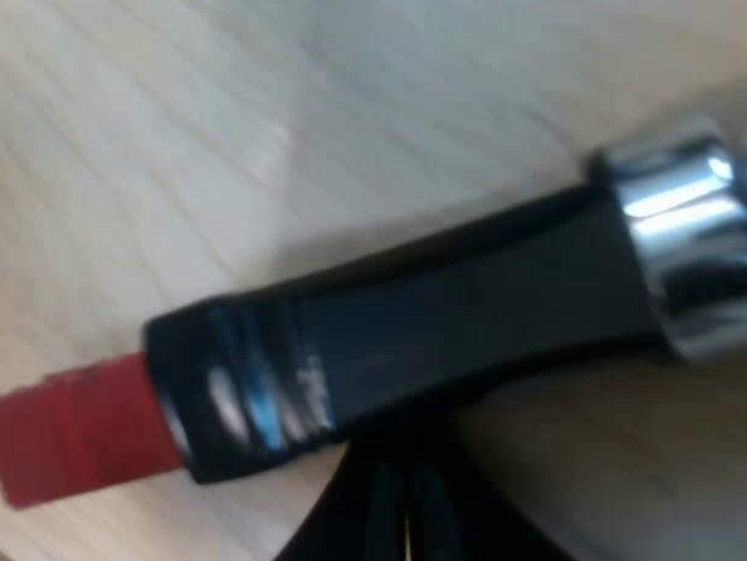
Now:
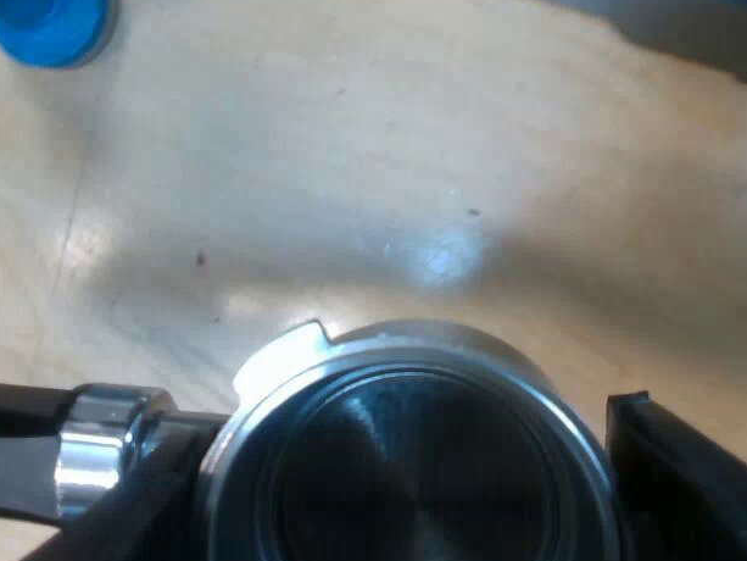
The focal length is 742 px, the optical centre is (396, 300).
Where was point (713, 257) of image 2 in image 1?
out of view
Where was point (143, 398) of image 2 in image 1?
moved
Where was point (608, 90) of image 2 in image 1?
out of view
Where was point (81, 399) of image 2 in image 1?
moved
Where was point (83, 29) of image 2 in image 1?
out of view
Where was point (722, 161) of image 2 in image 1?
out of view
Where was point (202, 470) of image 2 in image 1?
moved
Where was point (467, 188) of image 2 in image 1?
out of view
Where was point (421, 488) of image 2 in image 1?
moved
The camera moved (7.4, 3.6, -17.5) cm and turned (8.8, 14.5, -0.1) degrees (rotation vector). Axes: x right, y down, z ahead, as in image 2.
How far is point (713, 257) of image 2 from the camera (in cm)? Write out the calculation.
In image 1: out of view, so can't triangulate
Depth ≈ 23.6 cm
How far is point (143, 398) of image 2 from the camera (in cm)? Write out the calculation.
In image 1: it moved, so can't triangulate
Depth ≈ 13.6 cm
